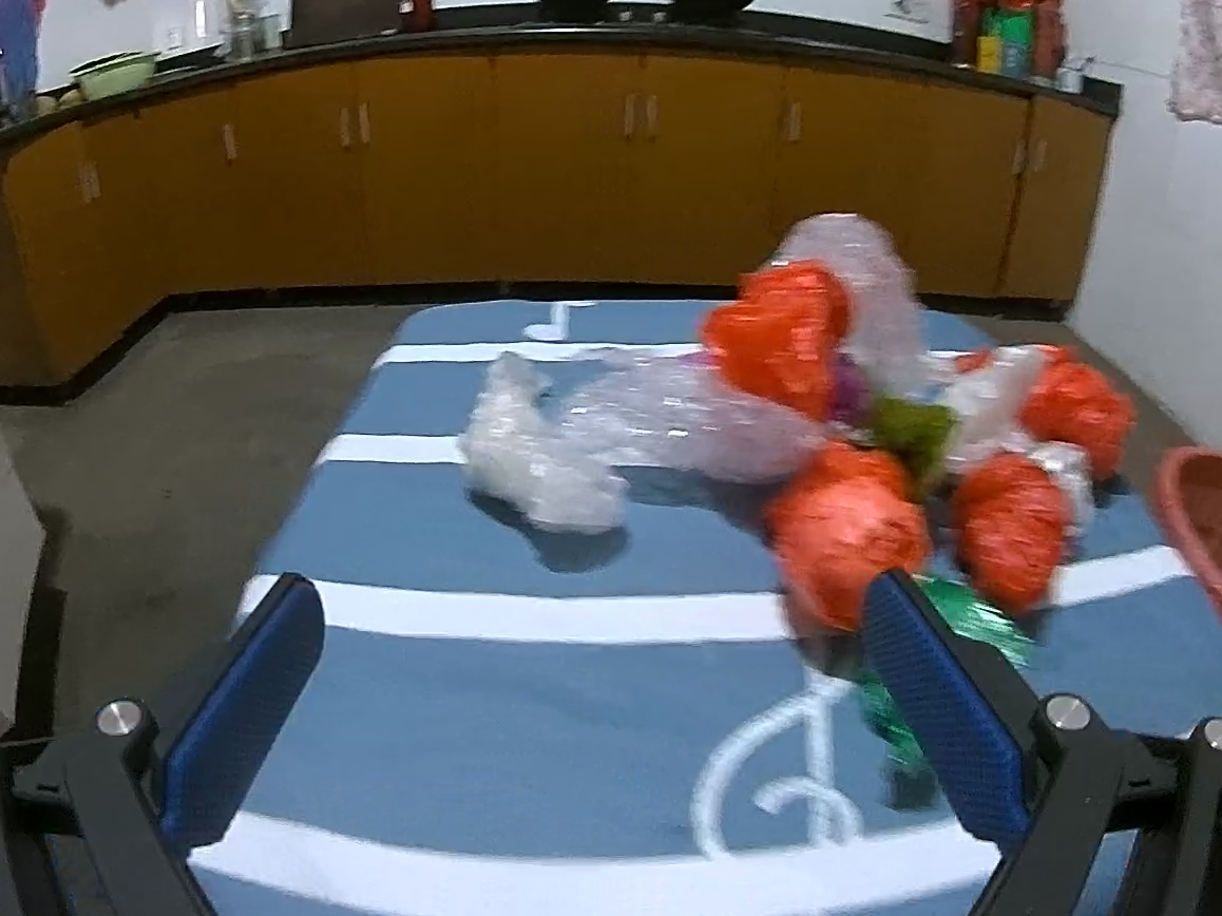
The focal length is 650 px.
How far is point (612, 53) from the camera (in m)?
1.455
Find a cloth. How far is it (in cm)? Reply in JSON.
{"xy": [561, 803], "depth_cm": 20.3}
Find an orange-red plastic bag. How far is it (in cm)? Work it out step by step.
Pixel: (772, 342)
Endpoints: (707, 317), (838, 346)
Span in the image = √((838 - 707)² + (346 - 317)²) = 134 px
Real span ≈ 6.8 cm
Distance = focal length × real span / span in the image = 650 × 6.8 / 134 = 33.0 cm
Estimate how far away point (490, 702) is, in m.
0.244
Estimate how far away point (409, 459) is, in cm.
40.0
